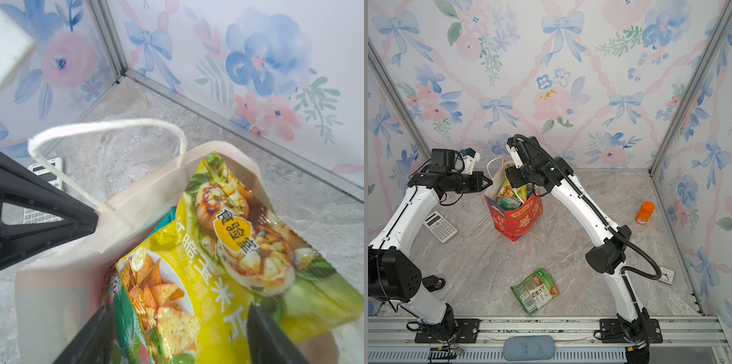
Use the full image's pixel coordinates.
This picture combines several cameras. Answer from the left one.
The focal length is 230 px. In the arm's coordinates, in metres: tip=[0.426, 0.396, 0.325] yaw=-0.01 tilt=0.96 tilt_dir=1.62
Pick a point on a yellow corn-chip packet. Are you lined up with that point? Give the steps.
Yellow corn-chip packet: at (224, 265)
Going straight down, the gripper lands at: (186, 316)
Gap right in the image: about 0.026 m
Gap up in the image: about 0.027 m
Image right, in the arm's axes = (cos(yaw), sin(yaw)) = (cos(-0.01), sin(-0.01)) = (1.000, -0.010)
Image up, in the arm's axes = (-sin(yaw), cos(yaw)) = (0.010, 1.000)
Move = gap right * image right + gap up * image up = 0.026 * (1.000, -0.010) + 0.027 * (0.010, 1.000) = (0.026, 0.027) m
Goal = tip + move = (0.426, 0.396) + (0.026, 0.027) = (0.452, 0.423) m
Length of the move = sqrt(0.026^2 + 0.027^2) = 0.037 m
Lined up (within 0.02 m)? 0.037 >= 0.02, so no
